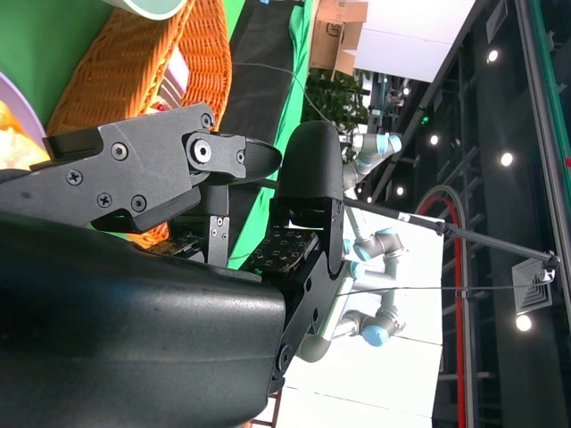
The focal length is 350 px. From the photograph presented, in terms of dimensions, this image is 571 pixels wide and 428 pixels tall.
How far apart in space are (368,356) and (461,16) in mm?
1767

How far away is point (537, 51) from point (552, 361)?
75.39 inches

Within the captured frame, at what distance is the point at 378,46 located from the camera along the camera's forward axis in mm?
1957

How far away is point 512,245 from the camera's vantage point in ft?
2.758

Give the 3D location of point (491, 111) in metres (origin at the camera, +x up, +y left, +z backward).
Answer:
(0.797, -1.555, -2.680)

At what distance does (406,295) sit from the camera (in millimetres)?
1451

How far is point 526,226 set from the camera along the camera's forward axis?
6.999 ft

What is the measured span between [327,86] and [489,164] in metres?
1.400

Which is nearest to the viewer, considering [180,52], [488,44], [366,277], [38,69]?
[38,69]

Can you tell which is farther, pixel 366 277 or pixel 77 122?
pixel 366 277

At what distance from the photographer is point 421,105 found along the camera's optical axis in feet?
11.910

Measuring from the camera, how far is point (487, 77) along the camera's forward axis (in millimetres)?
2783

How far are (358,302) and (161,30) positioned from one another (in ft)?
4.283

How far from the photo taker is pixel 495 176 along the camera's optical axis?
8.178 feet

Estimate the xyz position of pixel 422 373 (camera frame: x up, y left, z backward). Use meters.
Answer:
(-0.698, -0.567, -1.495)

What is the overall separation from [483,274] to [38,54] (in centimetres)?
283.1

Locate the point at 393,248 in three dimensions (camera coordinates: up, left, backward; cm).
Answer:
(-14.4, -41.1, -140.9)

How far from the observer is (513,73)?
250.4 centimetres

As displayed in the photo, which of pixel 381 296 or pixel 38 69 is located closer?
pixel 38 69

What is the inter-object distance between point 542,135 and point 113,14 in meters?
2.390

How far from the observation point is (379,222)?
1.490 metres

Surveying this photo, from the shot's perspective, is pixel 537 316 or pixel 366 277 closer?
pixel 366 277

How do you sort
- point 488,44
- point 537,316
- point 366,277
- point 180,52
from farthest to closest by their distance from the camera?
point 488,44
point 537,316
point 366,277
point 180,52
